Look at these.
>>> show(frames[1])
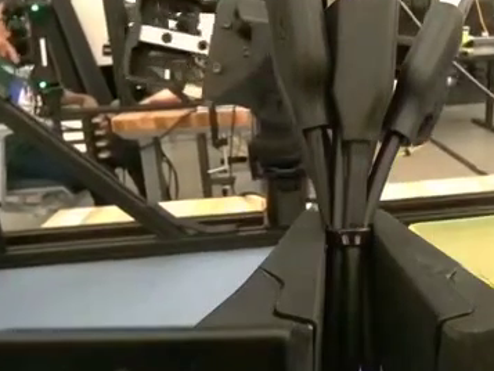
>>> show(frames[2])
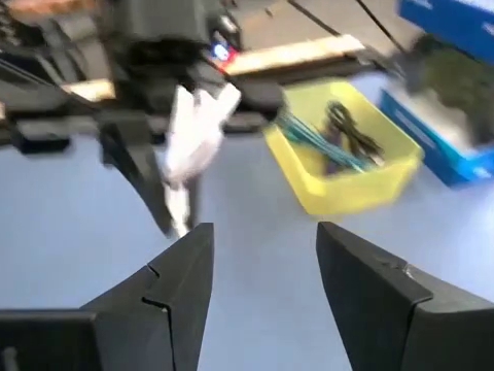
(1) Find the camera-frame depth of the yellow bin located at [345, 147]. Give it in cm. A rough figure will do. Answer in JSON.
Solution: {"estimate_cm": 43}
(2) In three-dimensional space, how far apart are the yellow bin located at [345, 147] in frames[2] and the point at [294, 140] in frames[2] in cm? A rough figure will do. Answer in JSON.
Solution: {"estimate_cm": 7}
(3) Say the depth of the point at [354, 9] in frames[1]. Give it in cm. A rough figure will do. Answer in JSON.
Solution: {"estimate_cm": 9}
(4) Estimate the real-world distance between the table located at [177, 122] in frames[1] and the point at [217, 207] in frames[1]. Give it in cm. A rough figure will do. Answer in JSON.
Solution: {"estimate_cm": 94}
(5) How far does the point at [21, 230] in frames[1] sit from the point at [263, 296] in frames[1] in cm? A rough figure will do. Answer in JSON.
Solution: {"estimate_cm": 63}
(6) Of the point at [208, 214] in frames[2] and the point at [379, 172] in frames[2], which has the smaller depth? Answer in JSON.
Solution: {"estimate": "point at [379, 172] in frames[2]"}
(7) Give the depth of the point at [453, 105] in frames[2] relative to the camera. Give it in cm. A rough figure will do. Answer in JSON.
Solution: {"estimate_cm": 37}
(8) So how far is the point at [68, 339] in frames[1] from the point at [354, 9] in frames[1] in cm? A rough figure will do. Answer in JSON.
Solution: {"estimate_cm": 8}
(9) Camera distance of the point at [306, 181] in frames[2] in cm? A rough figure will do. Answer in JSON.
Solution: {"estimate_cm": 33}
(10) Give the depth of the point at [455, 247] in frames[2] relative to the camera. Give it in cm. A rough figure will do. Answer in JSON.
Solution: {"estimate_cm": 32}
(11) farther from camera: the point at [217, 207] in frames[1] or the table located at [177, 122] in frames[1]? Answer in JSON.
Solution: {"estimate": "table located at [177, 122] in frames[1]"}
